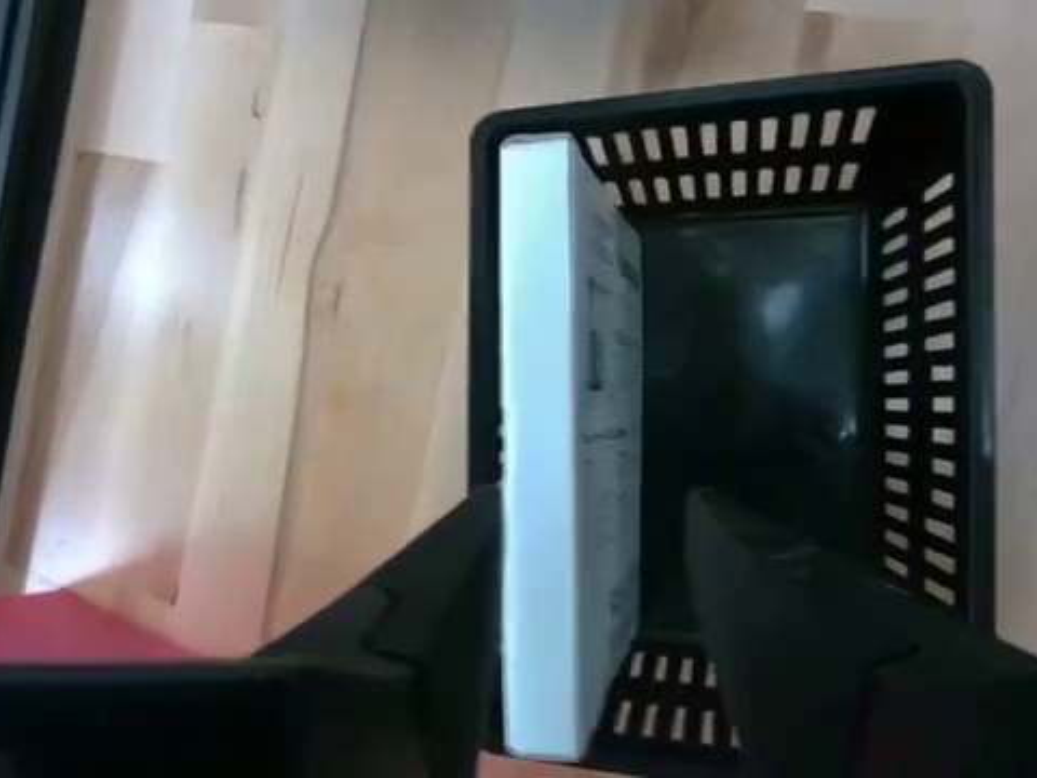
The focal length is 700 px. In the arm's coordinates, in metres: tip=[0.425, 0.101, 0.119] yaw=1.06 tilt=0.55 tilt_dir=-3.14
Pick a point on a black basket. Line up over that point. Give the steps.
Black basket: at (927, 325)
Spot straight below the gripper: (668, 500)
Error right in the image ≈ 0.066 m
Error up in the image ≈ 0.042 m
Image right, in the arm's axes = (cos(yaw), sin(yaw)) = (cos(1.06), sin(1.06)) = (0.489, 0.872)
Image up, in the arm's axes = (-sin(yaw), cos(yaw)) = (-0.872, 0.489)
Move = error right × image right + error up × image up = 0.066 × (0.489, 0.872) + 0.042 × (-0.872, 0.489) = (-0.004, 0.078) m
Goal = tip + move = (0.425, 0.101) + (-0.004, 0.078) = (0.421, 0.179) m
Distance to move = √((-0.004)² + 0.078²) = 0.078 m
Lined up to begin with (within 0.02 m)? 0.078 ≥ 0.02, so no
